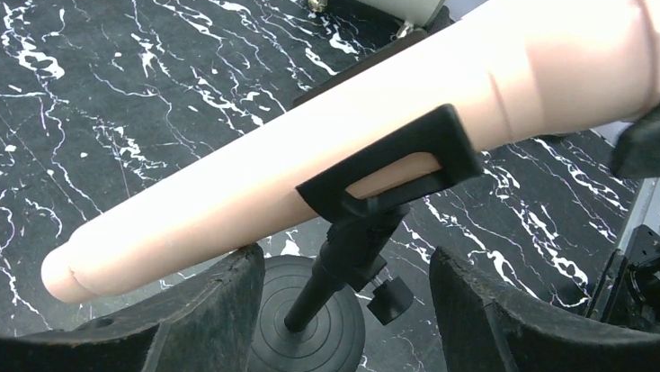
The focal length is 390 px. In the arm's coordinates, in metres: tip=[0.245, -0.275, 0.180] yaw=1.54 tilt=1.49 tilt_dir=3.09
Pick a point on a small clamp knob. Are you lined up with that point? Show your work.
Small clamp knob: at (388, 305)
Going straight down, the gripper lands at: (345, 252)
Error right in the image ≈ 0.026 m
Error up in the image ≈ -0.009 m
Image right, in the arm's axes = (cos(yaw), sin(yaw)) = (cos(1.54), sin(1.54)) = (0.031, 1.000)
Image up, in the arm's axes = (-sin(yaw), cos(yaw)) = (-1.000, 0.031)
Move = error right · image right + error up · image up = 0.026 · (0.031, 1.000) + (-0.009) · (-1.000, 0.031) = (0.010, 0.026) m
New position = tip + move = (0.245, -0.275) + (0.010, 0.026) = (0.255, -0.249) m
Length of the move = √(0.010² + 0.026²) = 0.028 m
Lined up (within 0.02 m)? 0.028 ≥ 0.02, so no
